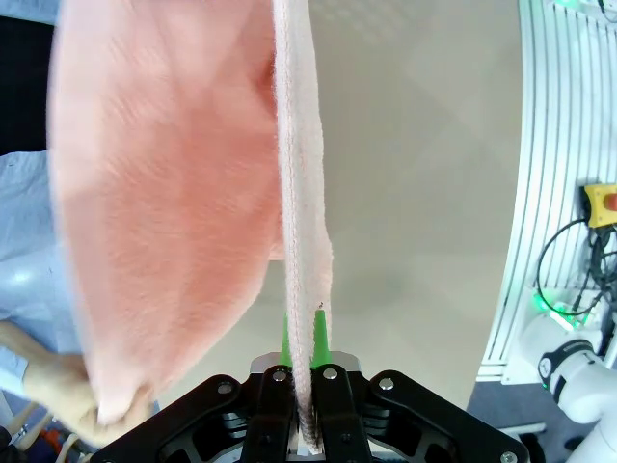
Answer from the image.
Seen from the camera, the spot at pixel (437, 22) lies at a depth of 0.39 m.
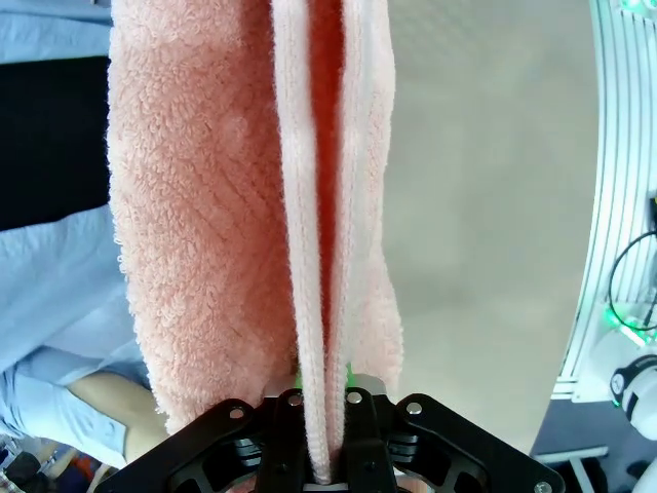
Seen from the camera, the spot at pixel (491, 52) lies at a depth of 0.40 m.
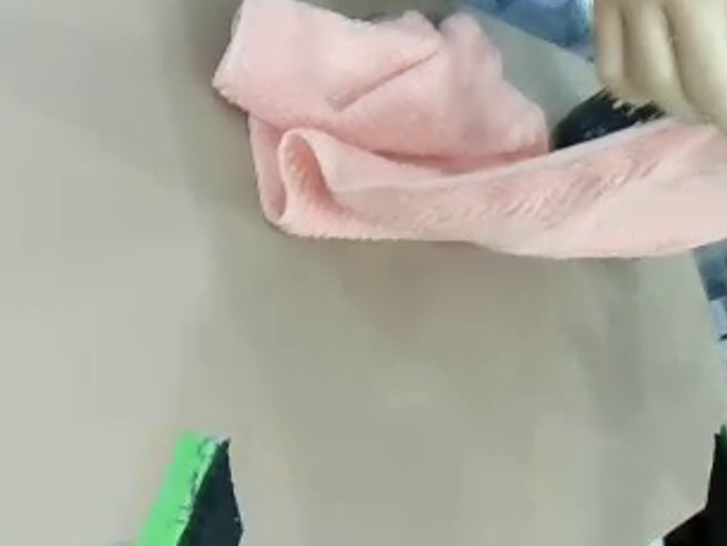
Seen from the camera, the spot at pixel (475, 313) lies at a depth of 0.71 m.
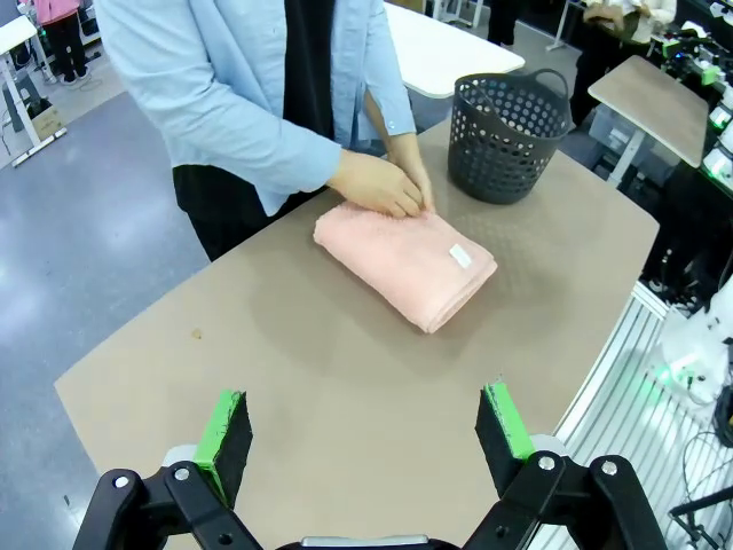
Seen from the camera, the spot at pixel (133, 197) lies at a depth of 1.96 m.
